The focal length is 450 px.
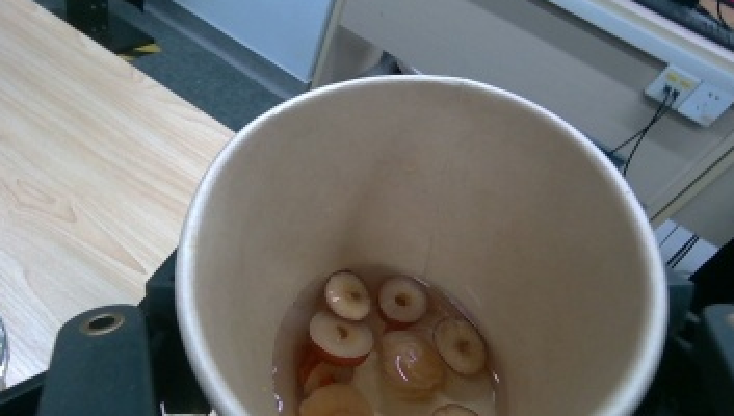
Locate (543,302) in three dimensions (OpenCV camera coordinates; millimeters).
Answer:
(38, 20, 98)

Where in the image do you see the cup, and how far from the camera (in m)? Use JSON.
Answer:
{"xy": [416, 161], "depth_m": 0.114}

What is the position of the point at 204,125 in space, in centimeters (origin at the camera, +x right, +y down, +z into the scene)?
(-17.1, -8.7, 47.1)

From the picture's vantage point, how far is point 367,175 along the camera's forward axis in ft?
0.38

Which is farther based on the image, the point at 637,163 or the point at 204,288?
the point at 637,163

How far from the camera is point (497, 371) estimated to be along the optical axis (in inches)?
4.78

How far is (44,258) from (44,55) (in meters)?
0.27

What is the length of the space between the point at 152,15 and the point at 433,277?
199.3 centimetres

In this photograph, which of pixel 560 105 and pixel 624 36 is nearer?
pixel 624 36

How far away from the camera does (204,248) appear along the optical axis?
73 millimetres

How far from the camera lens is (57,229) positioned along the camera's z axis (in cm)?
33.1

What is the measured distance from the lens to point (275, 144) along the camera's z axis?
89 mm

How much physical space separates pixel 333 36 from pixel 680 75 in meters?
1.01

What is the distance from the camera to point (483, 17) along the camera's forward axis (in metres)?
1.27

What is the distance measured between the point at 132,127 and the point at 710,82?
1262 millimetres

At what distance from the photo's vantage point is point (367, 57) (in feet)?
6.24

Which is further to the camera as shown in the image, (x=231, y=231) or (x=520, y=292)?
(x=520, y=292)

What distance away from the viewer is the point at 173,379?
7.2cm
